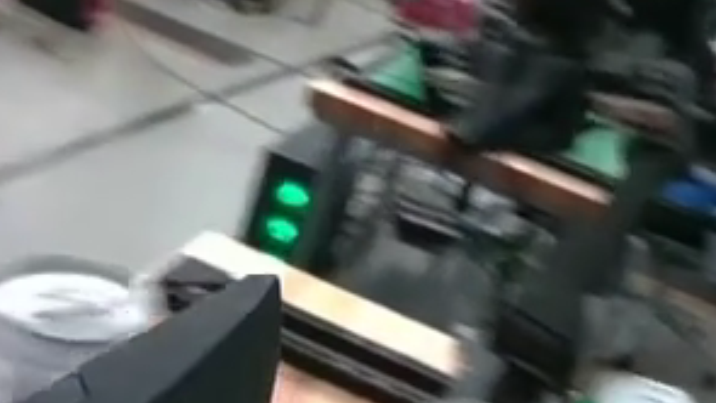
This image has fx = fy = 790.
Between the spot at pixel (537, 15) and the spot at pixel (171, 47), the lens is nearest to the spot at pixel (537, 15).
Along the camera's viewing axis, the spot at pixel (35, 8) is 4.5 m out.
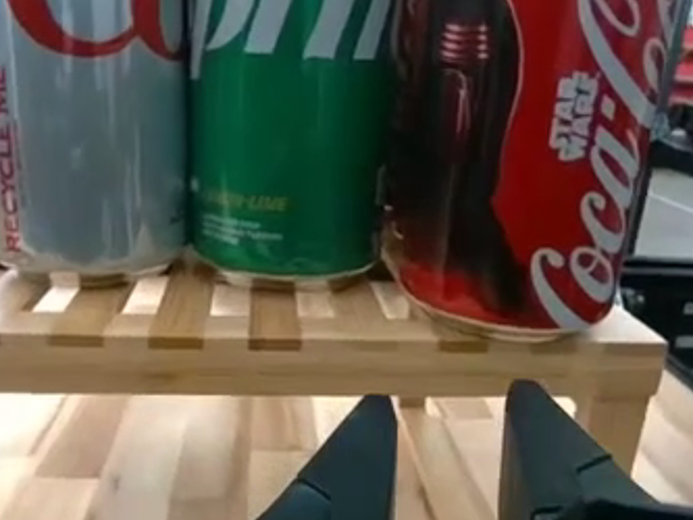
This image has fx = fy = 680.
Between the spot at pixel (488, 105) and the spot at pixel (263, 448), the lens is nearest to the spot at pixel (488, 105).
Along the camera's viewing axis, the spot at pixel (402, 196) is 0.2 m out.
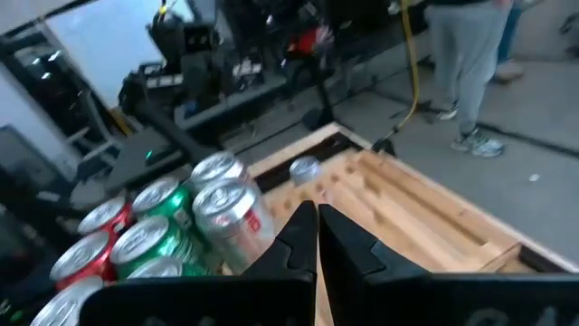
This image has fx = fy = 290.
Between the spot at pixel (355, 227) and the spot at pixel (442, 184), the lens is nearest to the spot at pixel (355, 227).
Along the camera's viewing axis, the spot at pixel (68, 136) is 2.9 m out.
